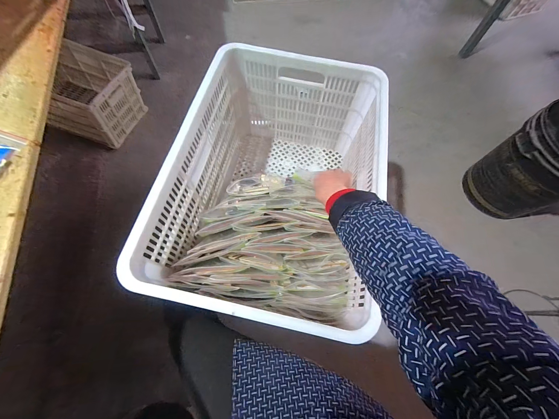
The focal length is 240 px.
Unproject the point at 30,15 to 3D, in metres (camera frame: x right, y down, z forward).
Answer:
(-0.458, -0.356, 0.439)

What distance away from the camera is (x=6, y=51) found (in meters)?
0.405

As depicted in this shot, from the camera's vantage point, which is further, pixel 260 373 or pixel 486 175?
pixel 486 175

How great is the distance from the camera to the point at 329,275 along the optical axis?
509 mm

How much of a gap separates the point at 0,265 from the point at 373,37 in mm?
2113

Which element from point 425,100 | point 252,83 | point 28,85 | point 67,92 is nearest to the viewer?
point 28,85

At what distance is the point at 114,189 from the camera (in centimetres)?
110.3

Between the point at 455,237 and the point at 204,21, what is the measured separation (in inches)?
77.86

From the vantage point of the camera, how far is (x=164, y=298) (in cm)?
36.6

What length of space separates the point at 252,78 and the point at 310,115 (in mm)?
202

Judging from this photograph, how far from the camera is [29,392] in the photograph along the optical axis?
908 mm

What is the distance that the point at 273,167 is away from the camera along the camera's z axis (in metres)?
0.815

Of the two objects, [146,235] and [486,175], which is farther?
[486,175]

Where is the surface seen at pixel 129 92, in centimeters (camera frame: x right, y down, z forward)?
(-67.9, -53.1, 107.9)

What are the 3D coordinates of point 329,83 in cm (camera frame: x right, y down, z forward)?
(13.2, -33.1, 62.9)

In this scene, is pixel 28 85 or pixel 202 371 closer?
pixel 28 85

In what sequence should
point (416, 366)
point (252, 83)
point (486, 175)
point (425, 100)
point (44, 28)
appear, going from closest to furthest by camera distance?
point (416, 366) < point (44, 28) < point (252, 83) < point (486, 175) < point (425, 100)

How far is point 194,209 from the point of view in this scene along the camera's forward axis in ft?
1.940

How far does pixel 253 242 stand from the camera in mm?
514

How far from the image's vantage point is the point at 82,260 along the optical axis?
1.045 meters

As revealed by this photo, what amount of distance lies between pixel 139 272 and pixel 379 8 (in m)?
2.431

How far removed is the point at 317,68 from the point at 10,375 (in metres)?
1.515

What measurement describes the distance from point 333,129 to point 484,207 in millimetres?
888
